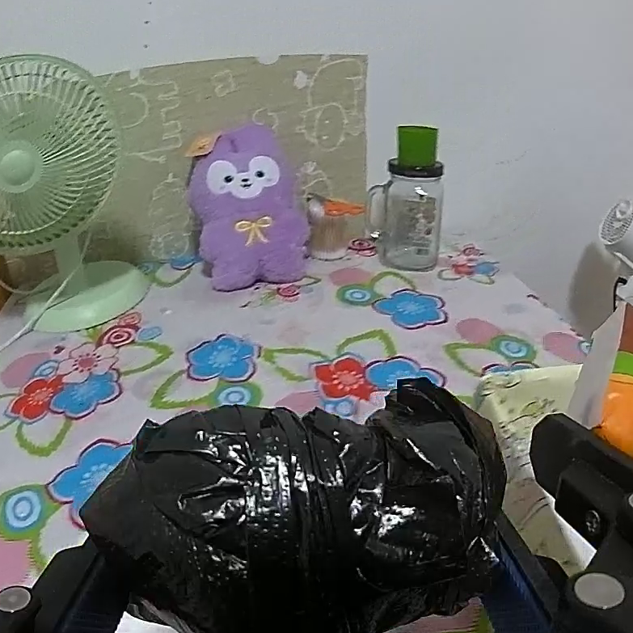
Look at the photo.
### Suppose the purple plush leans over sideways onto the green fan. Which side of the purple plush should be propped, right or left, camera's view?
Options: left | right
left

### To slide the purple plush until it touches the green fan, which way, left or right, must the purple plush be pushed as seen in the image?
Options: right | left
left

